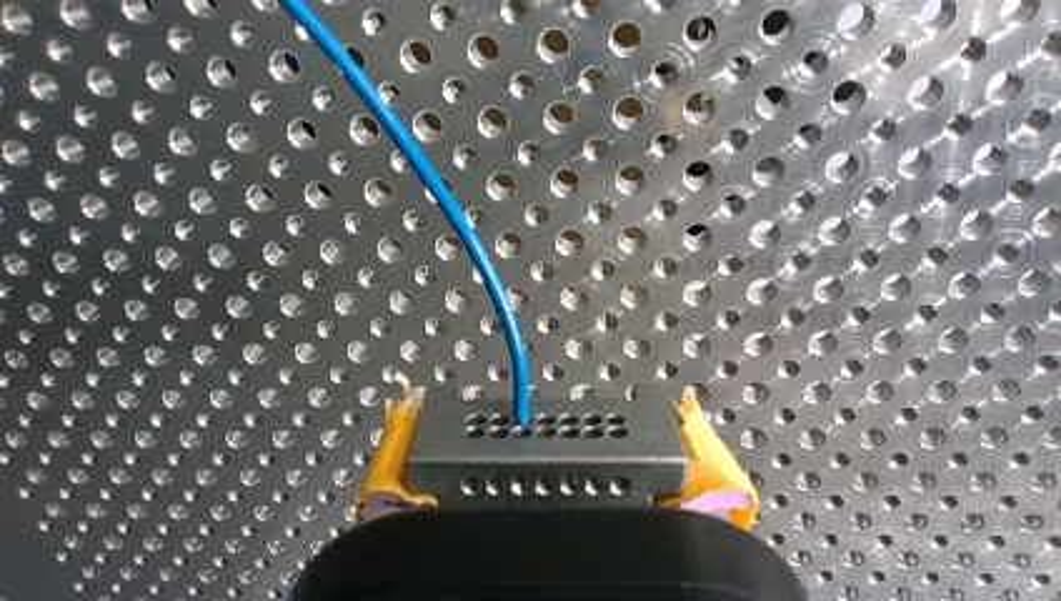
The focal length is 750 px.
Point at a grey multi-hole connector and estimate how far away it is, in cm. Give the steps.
Position in the image: (599, 452)
Edges: (414, 446), (681, 446)
Apparent size = 681 - 414 = 267 px
Real size ~ 4.0 cm
Distance from the camera = focal length * real size / apparent size = 750 * 4.0 / 267 = 11.2 cm
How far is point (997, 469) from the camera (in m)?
0.27
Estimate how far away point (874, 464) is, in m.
0.27
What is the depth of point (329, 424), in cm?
29.4
